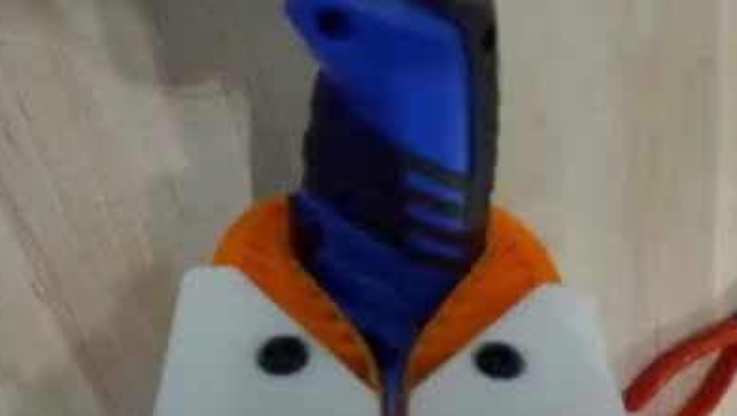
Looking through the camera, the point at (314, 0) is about 14 centimeters away.
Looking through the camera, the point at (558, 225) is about 34 centimeters away.
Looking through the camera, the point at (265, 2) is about 26 centimeters away.
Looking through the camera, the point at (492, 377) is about 14 centimeters away.
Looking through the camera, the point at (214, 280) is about 16 centimeters away.
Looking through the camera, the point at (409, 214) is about 16 centimeters away.
